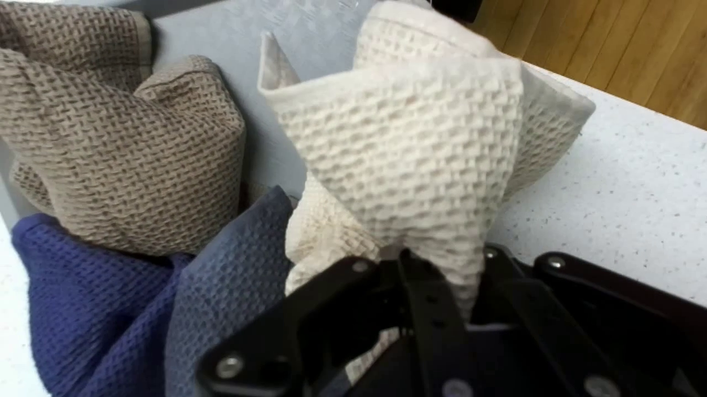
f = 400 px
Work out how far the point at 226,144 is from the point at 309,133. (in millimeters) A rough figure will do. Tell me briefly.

Straight-line distance, the point at 226,144 to the point at 309,133: 117 millimeters.

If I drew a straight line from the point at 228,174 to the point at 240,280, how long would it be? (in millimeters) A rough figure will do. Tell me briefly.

As the crow flies, the point at 228,174 to the point at 240,280 is 64 millimeters.

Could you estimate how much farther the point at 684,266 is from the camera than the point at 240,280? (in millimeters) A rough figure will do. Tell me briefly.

The extra depth of the point at 684,266 over the point at 240,280 is 67 millimeters.

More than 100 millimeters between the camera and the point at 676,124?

Yes

